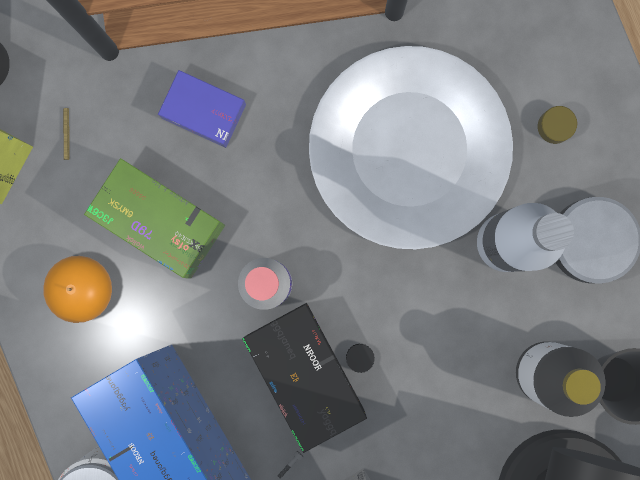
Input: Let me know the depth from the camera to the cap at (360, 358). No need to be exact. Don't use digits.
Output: one hundred nine centimetres
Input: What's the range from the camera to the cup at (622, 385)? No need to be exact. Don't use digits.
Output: one hundred ten centimetres
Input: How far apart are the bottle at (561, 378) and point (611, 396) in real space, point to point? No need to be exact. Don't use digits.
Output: fifteen centimetres
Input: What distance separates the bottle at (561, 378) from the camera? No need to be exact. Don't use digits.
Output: ninety-seven centimetres
